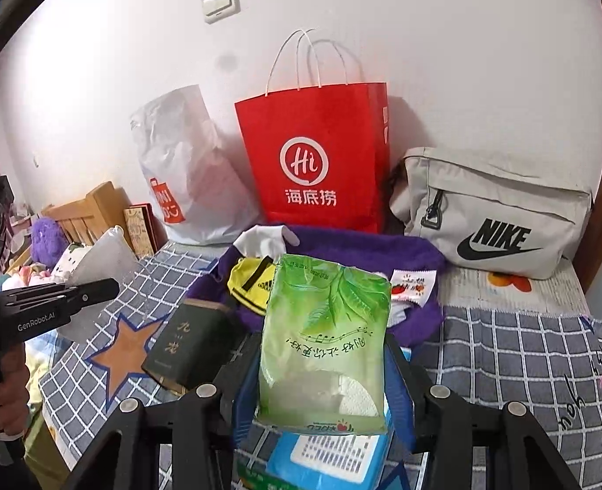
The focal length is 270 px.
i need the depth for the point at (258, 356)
9.5 cm.

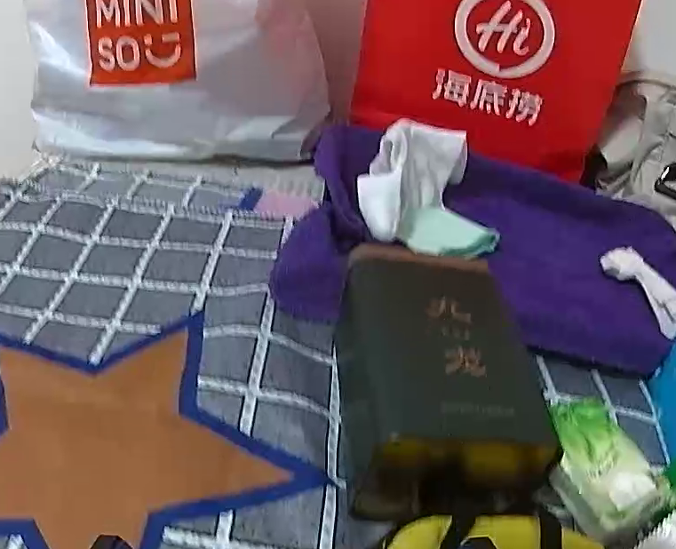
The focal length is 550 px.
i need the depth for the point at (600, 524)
20.9 cm.

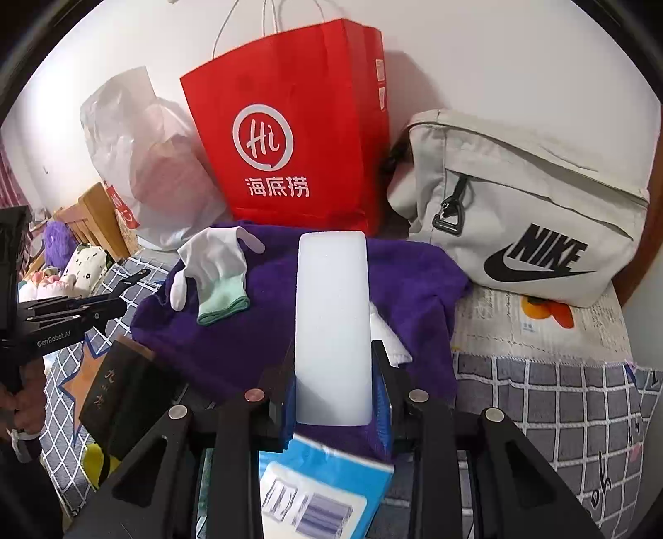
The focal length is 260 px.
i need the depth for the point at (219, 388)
18.7 cm.

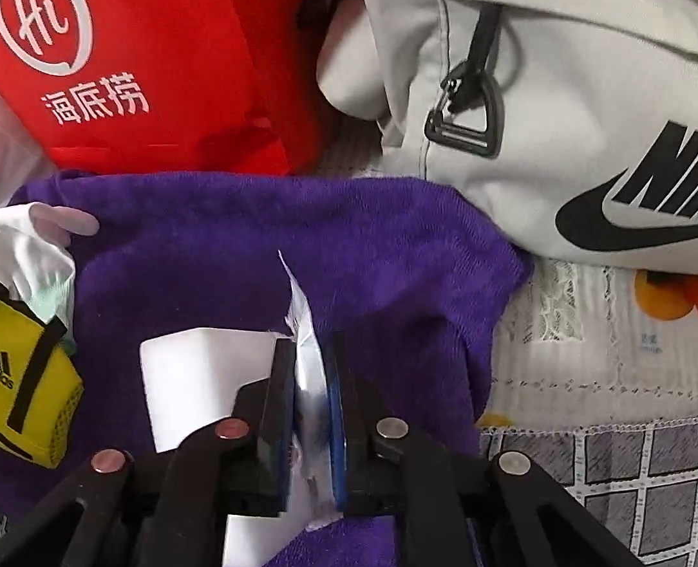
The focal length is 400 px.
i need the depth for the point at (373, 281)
18.0 cm.

